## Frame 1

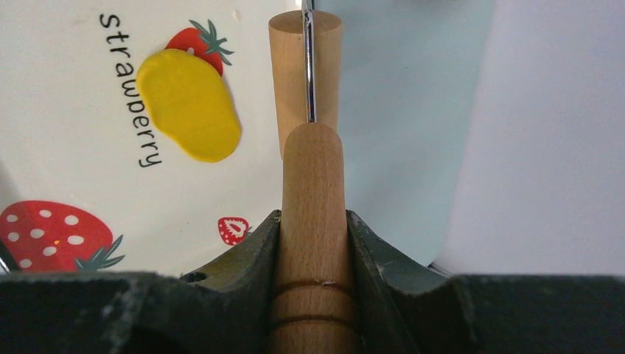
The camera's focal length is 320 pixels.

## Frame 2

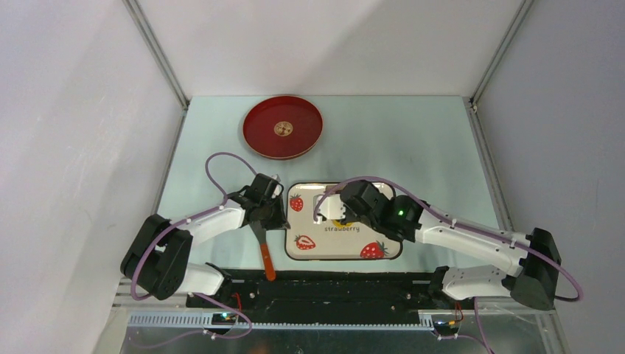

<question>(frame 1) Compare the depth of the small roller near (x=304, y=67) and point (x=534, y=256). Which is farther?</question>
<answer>point (x=534, y=256)</answer>
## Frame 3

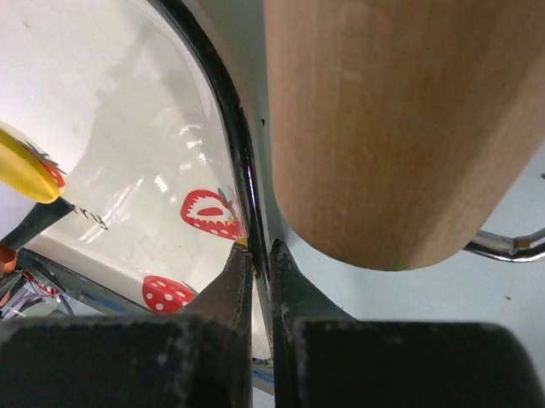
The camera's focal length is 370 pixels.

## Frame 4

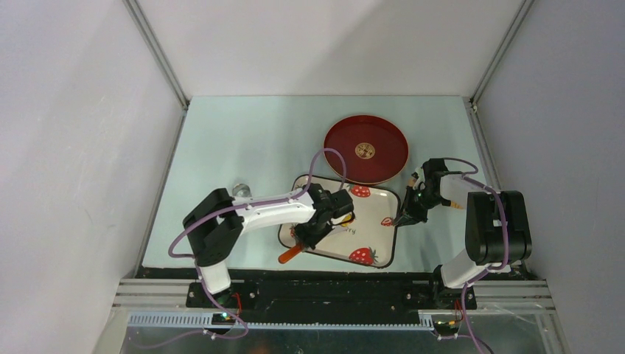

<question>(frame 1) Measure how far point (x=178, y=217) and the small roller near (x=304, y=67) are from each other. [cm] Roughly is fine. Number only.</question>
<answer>19</answer>
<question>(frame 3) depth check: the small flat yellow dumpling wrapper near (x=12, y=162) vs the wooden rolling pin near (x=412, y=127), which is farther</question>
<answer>small flat yellow dumpling wrapper</answer>
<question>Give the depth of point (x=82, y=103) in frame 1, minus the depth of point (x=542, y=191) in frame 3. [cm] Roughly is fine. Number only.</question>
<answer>13</answer>
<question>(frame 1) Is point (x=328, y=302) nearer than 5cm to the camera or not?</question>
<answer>no</answer>
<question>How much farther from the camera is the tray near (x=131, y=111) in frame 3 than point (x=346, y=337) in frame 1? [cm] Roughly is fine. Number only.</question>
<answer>4</answer>
